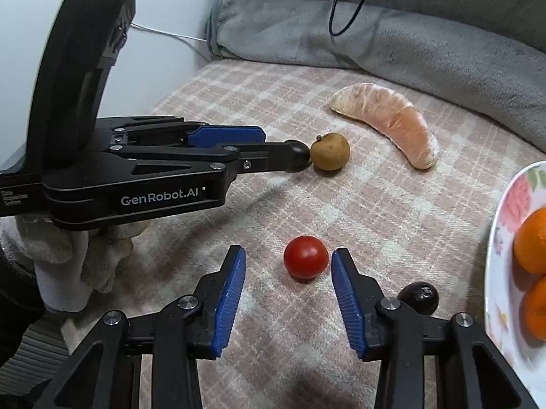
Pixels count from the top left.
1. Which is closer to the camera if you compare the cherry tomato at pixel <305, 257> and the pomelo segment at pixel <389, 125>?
The cherry tomato.
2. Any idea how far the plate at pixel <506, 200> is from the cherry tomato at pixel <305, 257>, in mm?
Around 122 millimetres.
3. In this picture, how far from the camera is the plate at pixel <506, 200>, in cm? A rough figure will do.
Around 11 centimetres.
